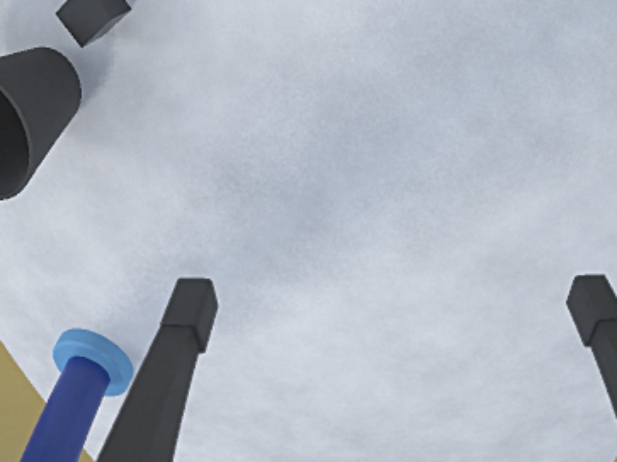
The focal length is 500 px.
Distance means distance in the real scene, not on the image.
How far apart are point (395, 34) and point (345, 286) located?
201 millimetres

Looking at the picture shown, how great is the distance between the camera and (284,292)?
1.353ft

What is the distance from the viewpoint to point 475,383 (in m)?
0.458

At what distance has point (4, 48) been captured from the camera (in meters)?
0.311

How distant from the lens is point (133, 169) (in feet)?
1.178

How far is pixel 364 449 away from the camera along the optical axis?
0.546m

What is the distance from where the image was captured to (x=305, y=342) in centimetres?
44.5

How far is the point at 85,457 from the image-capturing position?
231.7cm

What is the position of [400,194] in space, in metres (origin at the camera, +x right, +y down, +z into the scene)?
(0.064, -0.025, 0.347)

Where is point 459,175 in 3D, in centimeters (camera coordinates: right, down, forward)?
(10.3, -3.8, 33.3)

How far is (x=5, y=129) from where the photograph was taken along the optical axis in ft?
1.041

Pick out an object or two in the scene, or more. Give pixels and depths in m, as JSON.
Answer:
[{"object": "cube", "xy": [92, 11], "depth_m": 0.263}]
